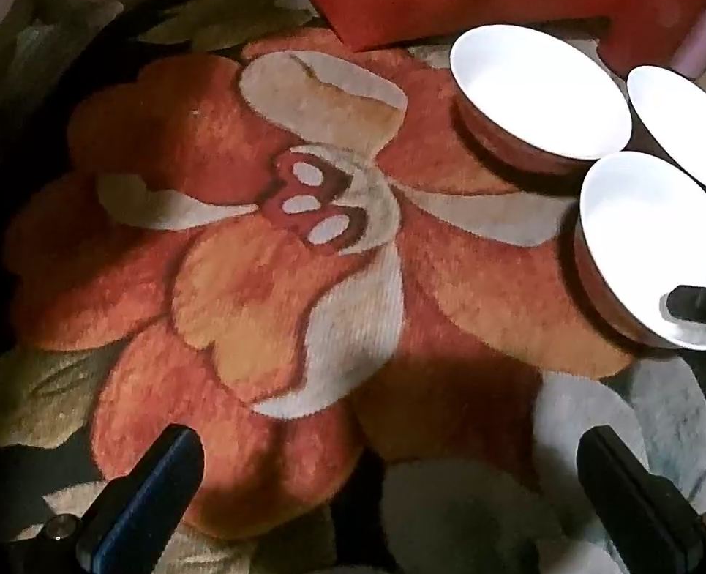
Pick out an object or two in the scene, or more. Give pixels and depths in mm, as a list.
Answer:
- floral rug (250, 282): 211 mm

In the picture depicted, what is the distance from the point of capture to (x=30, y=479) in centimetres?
16.2

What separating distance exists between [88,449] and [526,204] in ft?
0.85

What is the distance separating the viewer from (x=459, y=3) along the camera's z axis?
10.26 inches

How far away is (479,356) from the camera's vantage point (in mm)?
202

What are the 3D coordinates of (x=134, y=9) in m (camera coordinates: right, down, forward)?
(-0.197, -0.242, 0.308)

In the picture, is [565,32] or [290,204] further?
[565,32]

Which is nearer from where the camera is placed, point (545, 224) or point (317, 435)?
point (317, 435)

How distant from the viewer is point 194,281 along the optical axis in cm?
21.0

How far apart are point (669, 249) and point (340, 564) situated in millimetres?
232

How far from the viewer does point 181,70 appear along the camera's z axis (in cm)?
27.4

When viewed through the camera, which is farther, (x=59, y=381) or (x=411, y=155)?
(x=411, y=155)

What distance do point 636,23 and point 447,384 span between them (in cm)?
32.5

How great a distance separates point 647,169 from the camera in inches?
7.85

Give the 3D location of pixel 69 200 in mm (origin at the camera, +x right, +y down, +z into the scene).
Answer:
(-167, -51, 224)

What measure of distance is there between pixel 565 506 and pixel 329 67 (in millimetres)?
293

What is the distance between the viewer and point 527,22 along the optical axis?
0.30 meters

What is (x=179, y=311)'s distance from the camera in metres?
0.20
